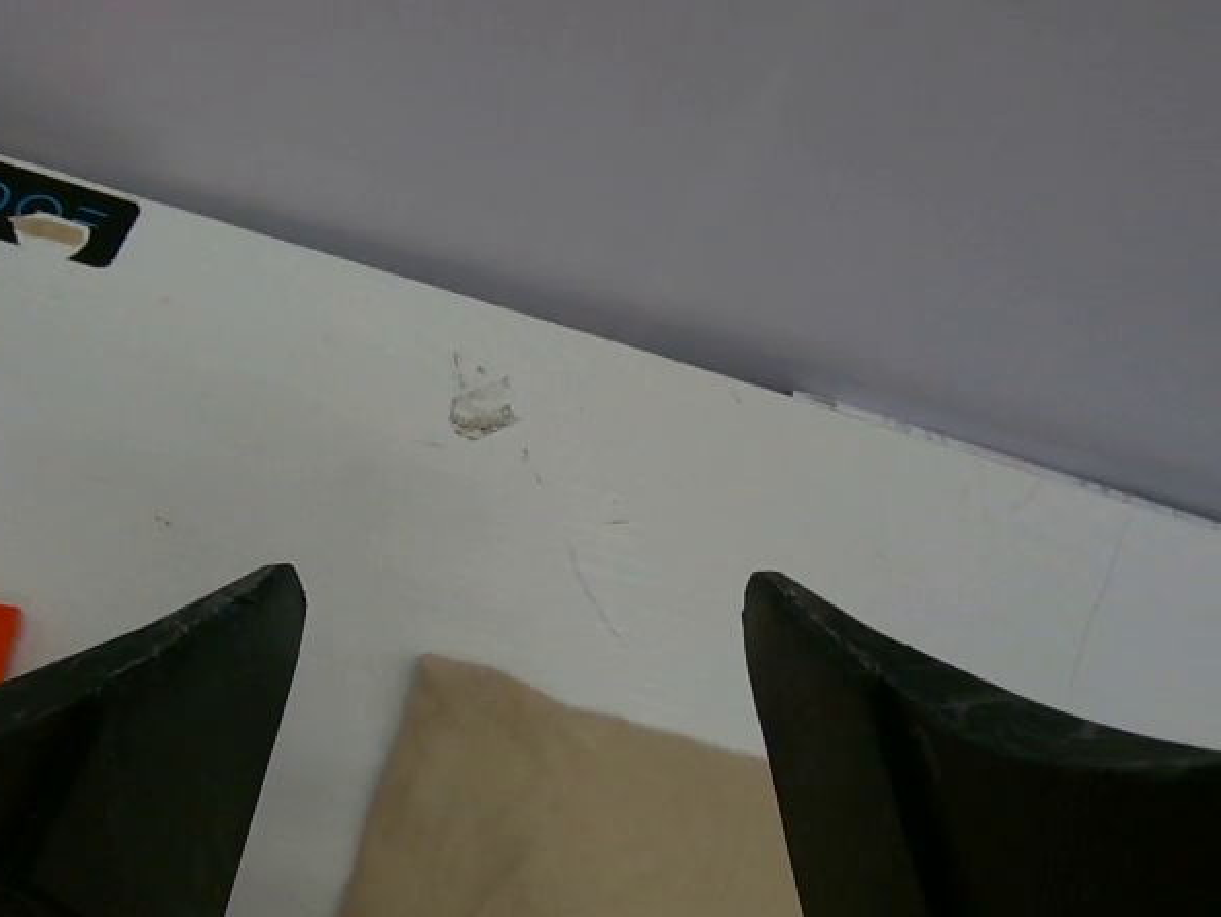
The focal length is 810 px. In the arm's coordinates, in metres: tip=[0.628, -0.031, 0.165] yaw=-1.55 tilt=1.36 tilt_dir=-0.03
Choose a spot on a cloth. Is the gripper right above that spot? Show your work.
Cloth: at (551, 844)
Spot straight below the gripper: (428, 728)
Offset right in the image ≈ 0.043 m
Offset up in the image ≈ -0.034 m
Image right, in the arm's axes = (cos(yaw), sin(yaw)) = (cos(-1.55), sin(-1.55)) = (0.021, -1.000)
Image up, in the arm's axes = (-sin(yaw), cos(yaw)) = (1.000, 0.021)
Move = offset right * image right + offset up * image up = 0.043 * (0.021, -1.000) + (-0.034) * (1.000, 0.021) = (-0.033, -0.044) m
New position = tip + move = (0.628, -0.031) + (-0.033, -0.044) = (0.595, -0.075) m
Length of the move = sqrt((-0.033)^2 + (-0.044)^2) = 0.055 m
Lined up (within 0.02 m)? 0.055 >= 0.02, so no
